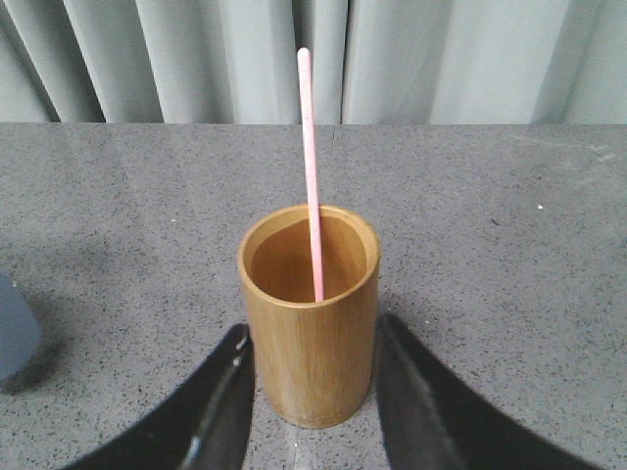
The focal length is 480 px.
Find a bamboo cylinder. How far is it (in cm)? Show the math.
Position in the image: (314, 347)
Edges: (248, 316), (375, 316)
Size in the image = 375 - 248 = 127 px
Real size ≈ 7.2 cm
Depth = focal length × real size / size in the image = 480 × 7.2 / 127 = 27.2 cm
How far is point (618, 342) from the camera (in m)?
0.365
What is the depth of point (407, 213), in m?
0.489
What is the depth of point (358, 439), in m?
0.318
